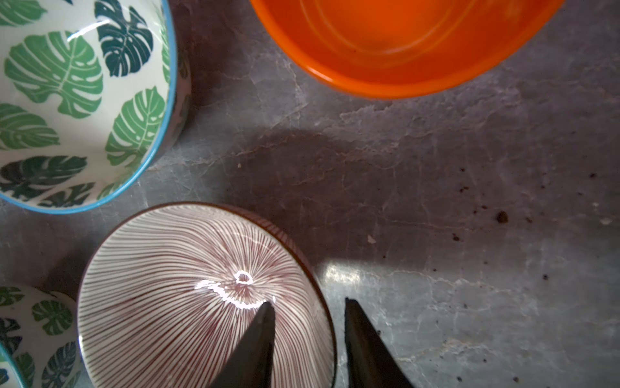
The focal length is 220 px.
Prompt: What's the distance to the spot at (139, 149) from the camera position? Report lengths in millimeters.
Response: 135 mm.

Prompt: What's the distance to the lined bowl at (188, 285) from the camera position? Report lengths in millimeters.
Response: 132 mm.

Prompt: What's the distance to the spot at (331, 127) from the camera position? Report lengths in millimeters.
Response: 130 mm.

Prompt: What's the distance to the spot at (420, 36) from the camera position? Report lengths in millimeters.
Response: 114 mm.

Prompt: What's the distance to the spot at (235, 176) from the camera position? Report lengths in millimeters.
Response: 140 mm.

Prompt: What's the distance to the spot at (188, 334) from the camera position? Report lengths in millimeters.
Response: 128 mm.

